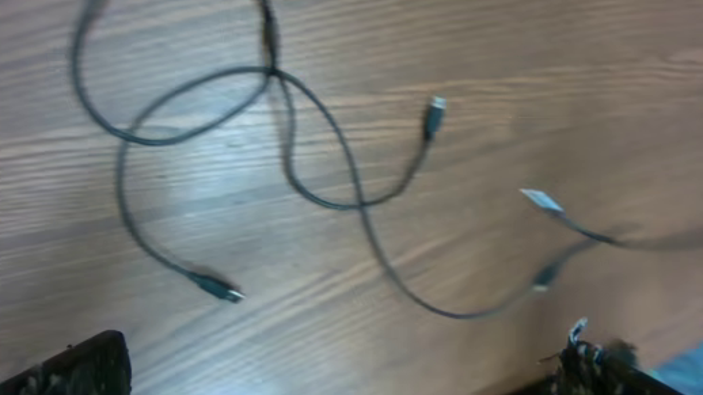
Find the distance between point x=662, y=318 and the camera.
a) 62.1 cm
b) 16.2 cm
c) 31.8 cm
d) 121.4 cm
a) 62.1 cm
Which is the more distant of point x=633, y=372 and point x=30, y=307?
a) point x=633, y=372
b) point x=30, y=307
b) point x=30, y=307
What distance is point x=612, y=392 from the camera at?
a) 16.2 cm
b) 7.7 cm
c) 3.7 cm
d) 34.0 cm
b) 7.7 cm
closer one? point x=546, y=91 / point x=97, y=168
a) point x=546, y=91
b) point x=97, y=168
b) point x=97, y=168
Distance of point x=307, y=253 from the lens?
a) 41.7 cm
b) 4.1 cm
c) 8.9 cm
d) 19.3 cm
a) 41.7 cm
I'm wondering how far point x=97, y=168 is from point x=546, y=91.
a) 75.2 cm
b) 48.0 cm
b) 48.0 cm
